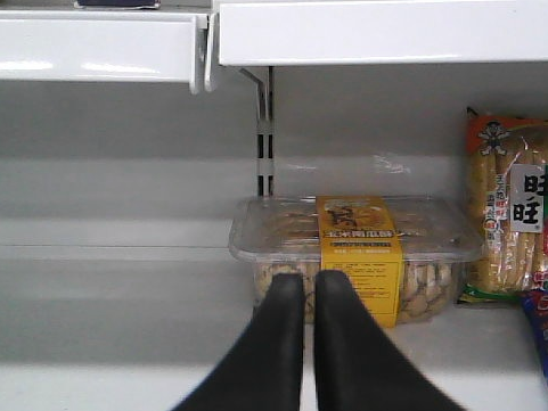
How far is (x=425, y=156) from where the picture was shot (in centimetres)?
63.0

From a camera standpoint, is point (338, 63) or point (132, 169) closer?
point (338, 63)

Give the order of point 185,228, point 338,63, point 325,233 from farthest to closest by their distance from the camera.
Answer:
point 185,228 → point 325,233 → point 338,63

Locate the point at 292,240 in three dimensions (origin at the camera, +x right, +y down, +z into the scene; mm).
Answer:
(17, 33, 534)

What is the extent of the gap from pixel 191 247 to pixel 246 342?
607 millimetres

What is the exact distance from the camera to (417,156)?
0.631 m

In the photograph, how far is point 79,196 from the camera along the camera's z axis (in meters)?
0.675

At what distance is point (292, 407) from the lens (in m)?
0.073

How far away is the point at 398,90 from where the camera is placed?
0.606m

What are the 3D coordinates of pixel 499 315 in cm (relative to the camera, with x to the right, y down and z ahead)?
(22.5, 11.0, 56.2)

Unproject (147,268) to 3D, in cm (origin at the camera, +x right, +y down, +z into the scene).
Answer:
(-14.7, 7.3, 67.9)

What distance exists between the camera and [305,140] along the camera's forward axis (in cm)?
63.4

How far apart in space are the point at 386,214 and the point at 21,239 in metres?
0.434

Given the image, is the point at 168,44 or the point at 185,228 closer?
the point at 168,44

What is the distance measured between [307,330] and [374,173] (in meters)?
0.204

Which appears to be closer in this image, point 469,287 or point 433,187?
point 469,287

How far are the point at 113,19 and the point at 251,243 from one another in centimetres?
29.9

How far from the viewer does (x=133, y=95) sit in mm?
628

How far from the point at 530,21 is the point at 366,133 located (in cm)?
38.3

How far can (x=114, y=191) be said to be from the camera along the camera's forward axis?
671 millimetres

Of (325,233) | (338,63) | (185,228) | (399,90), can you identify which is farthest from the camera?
(185,228)

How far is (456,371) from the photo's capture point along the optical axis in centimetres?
48.6

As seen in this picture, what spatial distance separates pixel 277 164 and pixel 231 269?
135 millimetres
